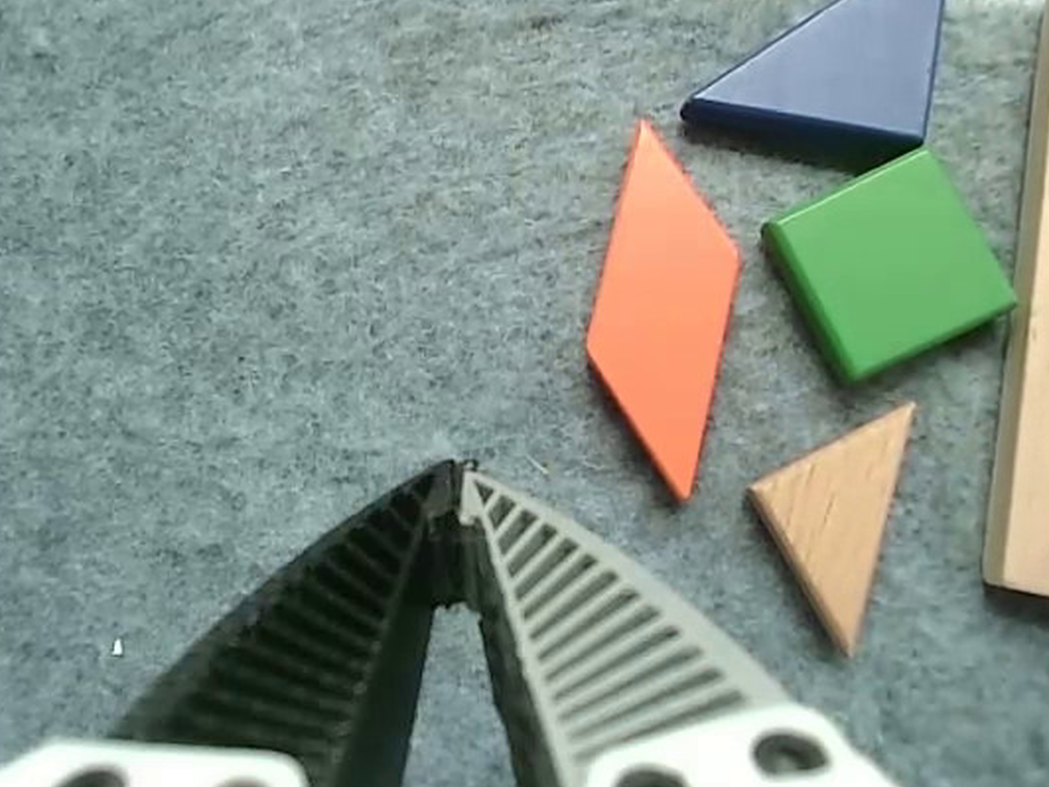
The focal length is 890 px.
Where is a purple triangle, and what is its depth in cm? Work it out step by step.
Position in the image: (842, 60)
Edges: (813, 15), (904, 153)
Size in the image = sqrt((904 - 813)^2 + (153 - 15)^2) = 165 px
Real size ≈ 3.3 cm
Depth = focal length * real size / size in the image = 890 * 3.3 / 165 = 17.8 cm
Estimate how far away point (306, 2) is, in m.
0.197
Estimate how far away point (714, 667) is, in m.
0.085
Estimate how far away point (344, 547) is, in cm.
11.0
